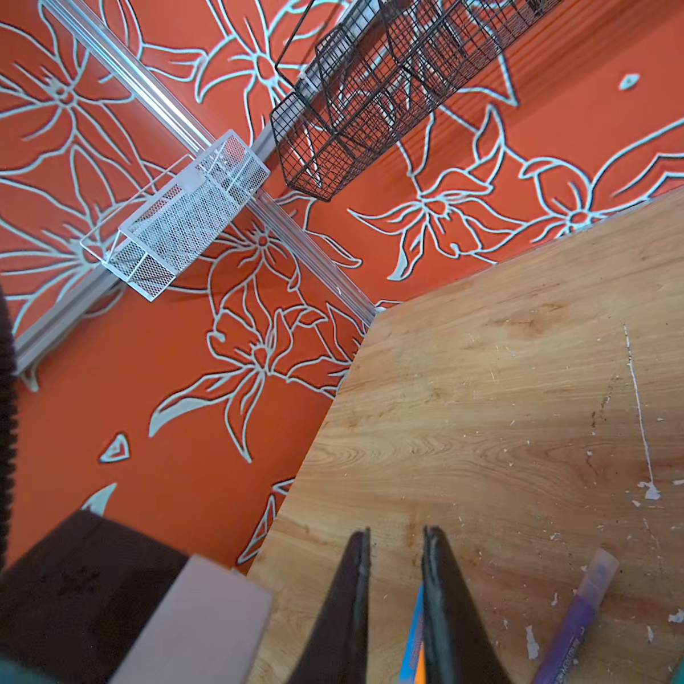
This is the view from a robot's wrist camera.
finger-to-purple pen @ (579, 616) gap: 25.4 cm
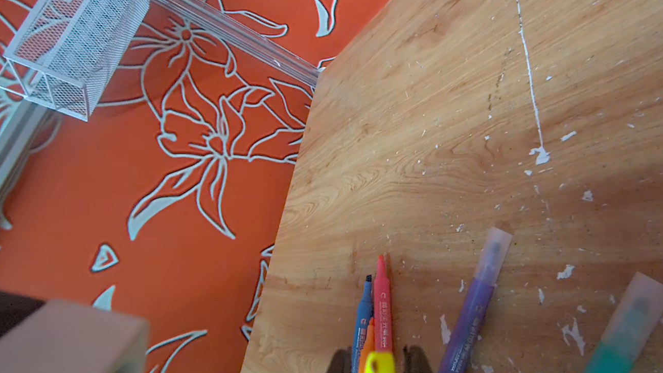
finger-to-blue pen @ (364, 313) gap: 25.7 cm
